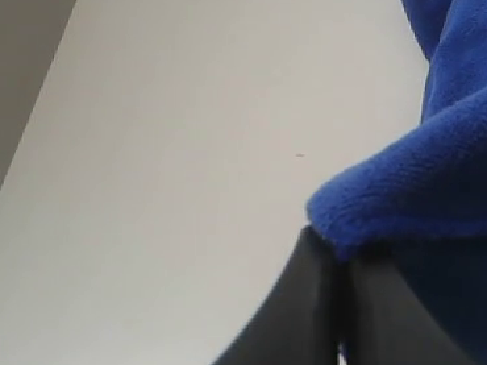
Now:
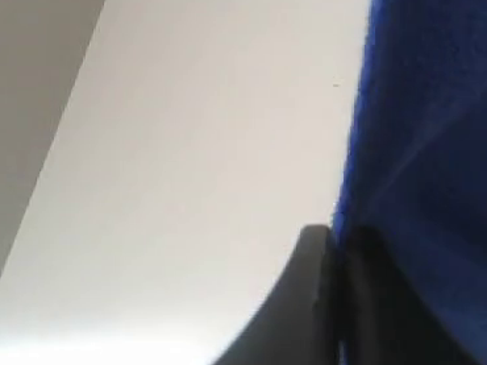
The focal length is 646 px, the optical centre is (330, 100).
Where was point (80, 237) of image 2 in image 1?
[23, 322]
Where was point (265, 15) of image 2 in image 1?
[228, 78]
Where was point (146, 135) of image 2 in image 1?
[98, 207]
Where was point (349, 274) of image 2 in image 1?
on the gripper
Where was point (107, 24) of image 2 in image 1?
[61, 83]
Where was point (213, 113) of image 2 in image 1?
[171, 186]
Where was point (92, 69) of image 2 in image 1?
[44, 131]
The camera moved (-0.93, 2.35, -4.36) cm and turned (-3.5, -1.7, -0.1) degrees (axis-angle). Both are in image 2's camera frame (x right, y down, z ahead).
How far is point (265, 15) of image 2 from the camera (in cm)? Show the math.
Same point in image 1: (228, 78)
Lens distortion: small
Corrected for the turn = (228, 78) rotated by (3.5, 1.7, 0.1) degrees = (247, 38)
Shift in y = 38 − 15 = 23 px
Pixels from centre = 38 − 100 = -62 px
Depth = (focal length × move down − pixels from centre × move ahead) / shift = (646 × 2.35 − (-62) × (-4.36)) / 23 = (1518.1 − 270.32) / 23 = 1247.78 / 23 = 54.3 cm
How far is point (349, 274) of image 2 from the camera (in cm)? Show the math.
Same point in image 1: it moves with the camera, so can't triangulate
Depth ≈ 9.6 cm
